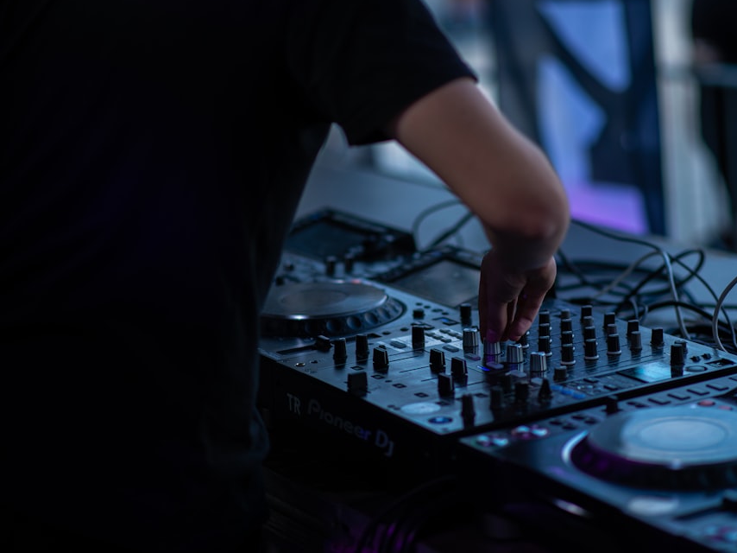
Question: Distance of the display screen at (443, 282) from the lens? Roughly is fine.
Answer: 232 cm

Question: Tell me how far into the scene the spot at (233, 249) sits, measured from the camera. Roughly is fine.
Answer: 160 cm

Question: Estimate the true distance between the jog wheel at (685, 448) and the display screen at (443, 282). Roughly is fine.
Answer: 76 cm

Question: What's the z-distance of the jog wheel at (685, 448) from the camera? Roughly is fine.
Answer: 160 cm

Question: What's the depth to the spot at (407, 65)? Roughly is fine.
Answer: 149 cm

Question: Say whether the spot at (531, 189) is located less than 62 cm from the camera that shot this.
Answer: nope

